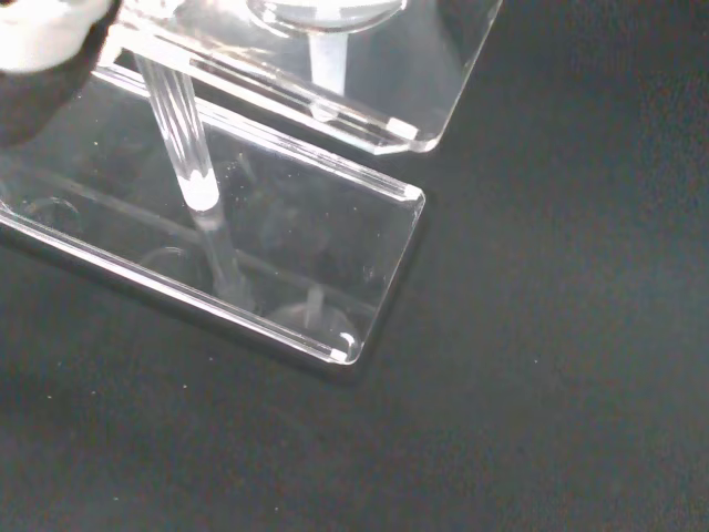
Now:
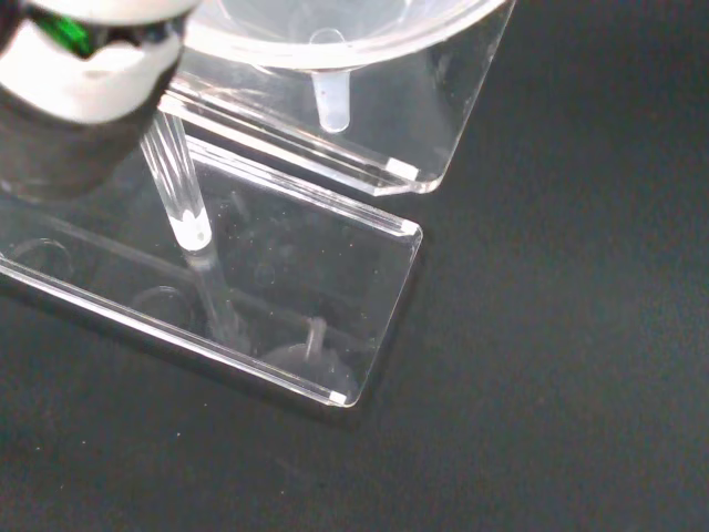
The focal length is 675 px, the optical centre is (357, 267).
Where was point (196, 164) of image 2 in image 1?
[205, 126]
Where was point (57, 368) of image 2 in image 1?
[68, 321]
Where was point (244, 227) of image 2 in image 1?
[251, 189]
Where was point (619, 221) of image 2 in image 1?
[619, 191]
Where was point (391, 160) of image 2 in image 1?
[392, 119]
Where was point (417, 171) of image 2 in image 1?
[416, 130]
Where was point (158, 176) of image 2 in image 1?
[168, 137]
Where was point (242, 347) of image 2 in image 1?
[247, 305]
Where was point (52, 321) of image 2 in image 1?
[63, 276]
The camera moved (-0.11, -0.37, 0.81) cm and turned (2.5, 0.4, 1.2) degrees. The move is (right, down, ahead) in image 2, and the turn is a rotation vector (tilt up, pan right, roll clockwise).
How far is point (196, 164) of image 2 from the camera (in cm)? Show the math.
Match in image 1: (205, 126)
Lens distortion: small
Corrected for the turn = (205, 126) rotated by (-2.5, -0.4, -1.2) degrees = (199, 160)
Shift in y = 160 - 164 = -4 px, too small to triangulate
Estimated depth ≈ 33.7 cm
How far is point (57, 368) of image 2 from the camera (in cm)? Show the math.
Match in image 1: (68, 321)
Lens distortion: small
Corrected for the turn = (68, 321) rotated by (-2.5, -0.4, -1.2) degrees = (63, 357)
Shift in y = 357 - 368 = -11 px
Pixels from centre = 357 - 267 = 90 px
Depth = (focal length × move down - pixels from centre × move ahead) / shift = (675 × (-0.37) - 90 × 0.81) / (-11) = (-249.75 - 72.9) / (-11) = -322.65 / (-11) = 29.3 cm
